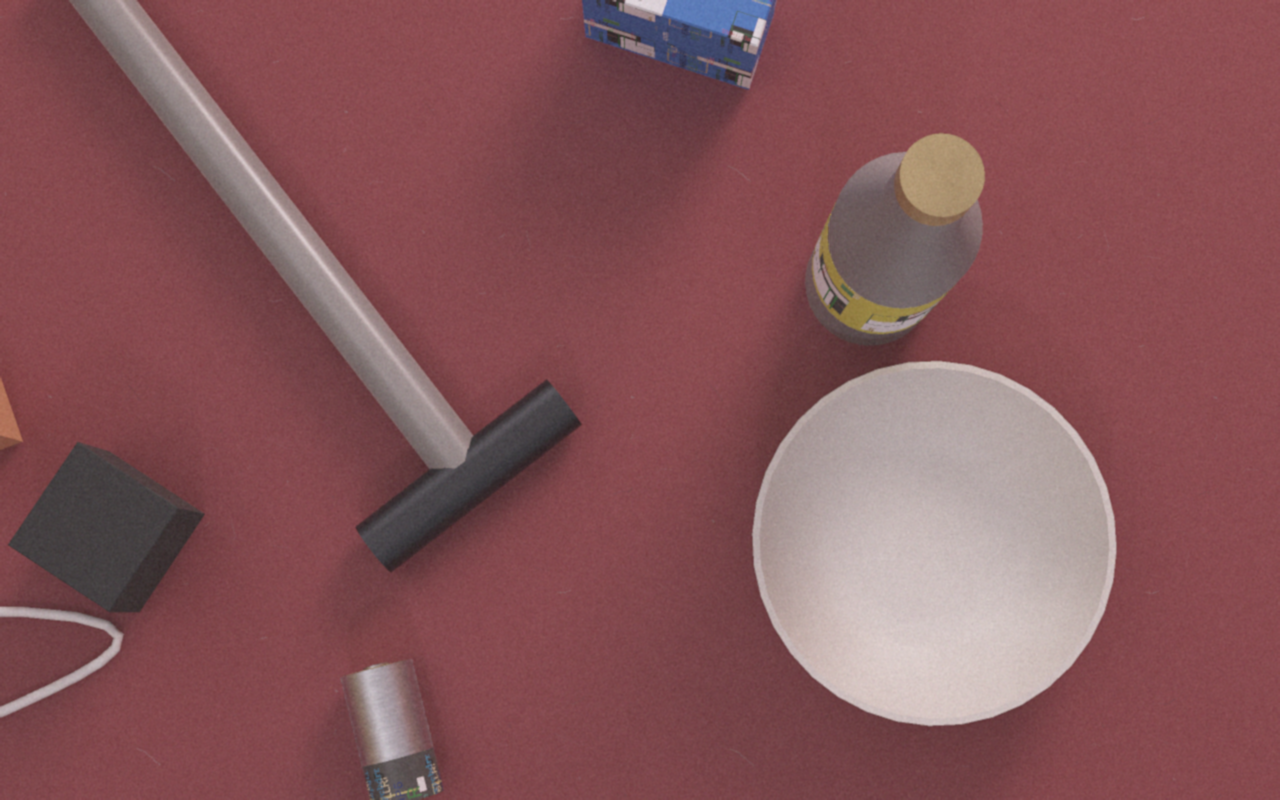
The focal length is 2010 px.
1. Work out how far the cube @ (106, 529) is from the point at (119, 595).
About 0.029 metres
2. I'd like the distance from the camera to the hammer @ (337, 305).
About 0.913 metres
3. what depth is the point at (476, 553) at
About 0.927 metres
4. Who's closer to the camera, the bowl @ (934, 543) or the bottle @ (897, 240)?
The bottle
